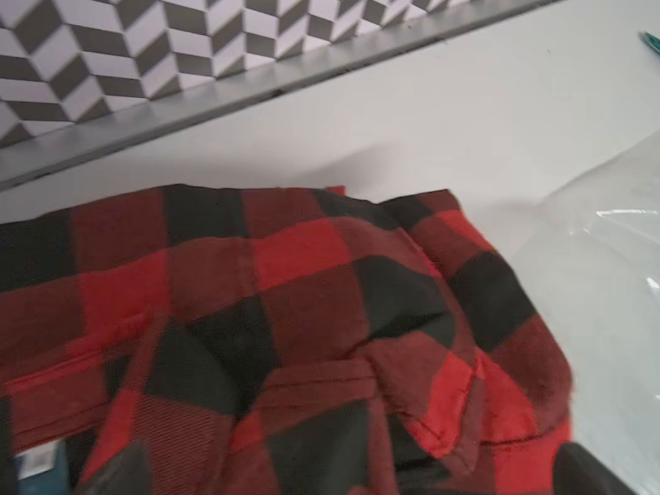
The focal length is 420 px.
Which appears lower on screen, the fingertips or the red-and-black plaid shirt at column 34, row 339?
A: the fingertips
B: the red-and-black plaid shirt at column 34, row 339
A: the fingertips
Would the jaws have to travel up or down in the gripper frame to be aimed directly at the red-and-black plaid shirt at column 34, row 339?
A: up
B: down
B: down
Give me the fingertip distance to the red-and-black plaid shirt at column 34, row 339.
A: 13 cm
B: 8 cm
A: 13 cm
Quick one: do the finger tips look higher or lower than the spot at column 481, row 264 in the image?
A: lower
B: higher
A: lower
